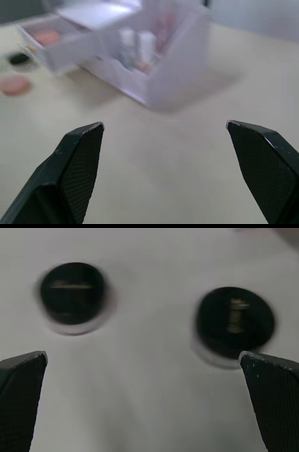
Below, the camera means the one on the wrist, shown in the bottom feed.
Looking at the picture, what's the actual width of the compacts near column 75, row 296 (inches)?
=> around 2.0 in
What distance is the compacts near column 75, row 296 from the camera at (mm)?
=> around 212 mm
